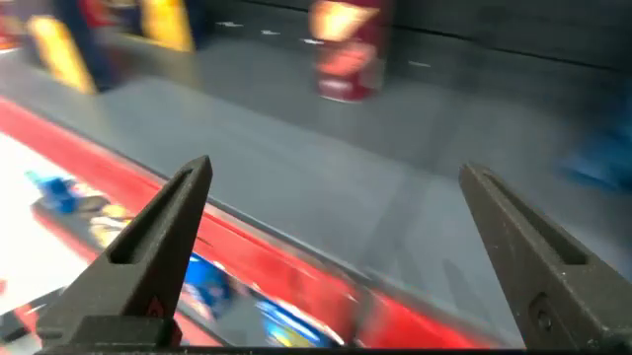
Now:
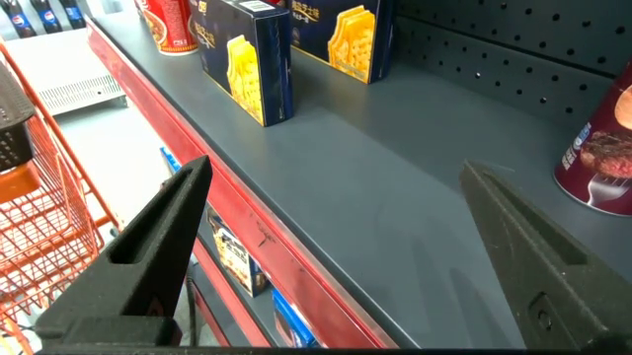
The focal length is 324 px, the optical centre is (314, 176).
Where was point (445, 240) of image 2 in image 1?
[233, 145]
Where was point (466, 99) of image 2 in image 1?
[266, 54]
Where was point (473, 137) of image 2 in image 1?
[266, 78]
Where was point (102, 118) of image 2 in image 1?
out of view
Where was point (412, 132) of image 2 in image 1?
[218, 84]
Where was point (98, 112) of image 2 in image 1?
out of view
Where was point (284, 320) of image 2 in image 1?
hidden
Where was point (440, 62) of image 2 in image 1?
[247, 31]
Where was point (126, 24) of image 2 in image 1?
out of view
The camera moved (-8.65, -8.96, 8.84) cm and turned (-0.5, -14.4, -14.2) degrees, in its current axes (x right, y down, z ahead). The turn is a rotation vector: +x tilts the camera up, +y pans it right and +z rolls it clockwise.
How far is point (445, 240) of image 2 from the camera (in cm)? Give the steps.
Same point in image 1: (233, 145)
Lens distortion: small
Corrected for the turn = (233, 145) rotated by (0.5, 14.4, 14.2) degrees = (325, 135)
Parallax in x = 325 − 445 = -120 px
Pixels from centre = 325 − 314 = 11 px
Depth = (focal length × move right − pixels from centre × move ahead) ÷ parallax = (324 × (-8.65) − 11 × 8.84) ÷ (-120) = (-2802.6 − 97.24) ÷ (-120) = -2899.84 ÷ (-120) = 24.2 cm
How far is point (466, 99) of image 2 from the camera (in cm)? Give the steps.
Same point in image 1: (266, 54)
Lens distortion: small
Corrected for the turn = (266, 54) rotated by (0.5, 14.4, 14.2) degrees = (379, 52)
Parallax in x = 379 − 466 = -87 px
Pixels from centre = 379 − 314 = 65 px
Depth = (focal length × move right − pixels from centre × move ahead) ÷ parallax = (324 × (-8.65) − 65 × 8.84) ÷ (-87) = (-2802.6 − 574.6) ÷ (-87) = -3377.2 ÷ (-87) = 38.8 cm
